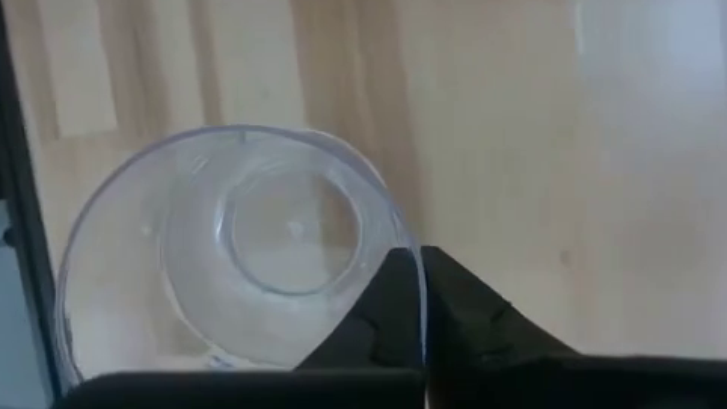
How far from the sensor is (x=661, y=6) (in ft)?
0.45

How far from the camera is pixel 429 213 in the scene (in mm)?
169

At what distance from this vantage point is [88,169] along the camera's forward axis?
0.21m

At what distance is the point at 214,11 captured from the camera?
0.18m

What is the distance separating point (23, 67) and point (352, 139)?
16.0 cm

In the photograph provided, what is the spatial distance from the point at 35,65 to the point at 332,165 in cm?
15.2

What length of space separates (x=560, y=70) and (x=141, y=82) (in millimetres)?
159

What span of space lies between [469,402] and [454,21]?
0.408ft

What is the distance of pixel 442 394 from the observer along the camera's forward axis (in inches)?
3.13

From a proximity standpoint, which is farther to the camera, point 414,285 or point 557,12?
point 557,12

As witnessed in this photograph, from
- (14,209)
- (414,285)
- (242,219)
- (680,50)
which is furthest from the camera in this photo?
(14,209)

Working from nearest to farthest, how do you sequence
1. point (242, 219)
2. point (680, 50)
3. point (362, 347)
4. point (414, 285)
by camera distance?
1. point (362, 347)
2. point (414, 285)
3. point (680, 50)
4. point (242, 219)

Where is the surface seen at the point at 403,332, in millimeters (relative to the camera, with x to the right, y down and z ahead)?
(6, 18, 69)

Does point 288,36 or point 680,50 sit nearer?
point 680,50

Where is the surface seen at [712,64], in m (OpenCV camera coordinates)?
(0.099, -0.040, 0.136)

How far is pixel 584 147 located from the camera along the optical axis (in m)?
0.15

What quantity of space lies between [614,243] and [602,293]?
1.7 cm

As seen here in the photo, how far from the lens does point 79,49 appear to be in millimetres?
203

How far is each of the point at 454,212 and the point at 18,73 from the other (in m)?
0.20

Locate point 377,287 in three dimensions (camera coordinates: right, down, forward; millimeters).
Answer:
(2, 14, 84)

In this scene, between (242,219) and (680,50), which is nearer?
(680,50)

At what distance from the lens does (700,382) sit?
0.116 feet

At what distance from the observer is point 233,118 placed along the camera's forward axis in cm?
18.6
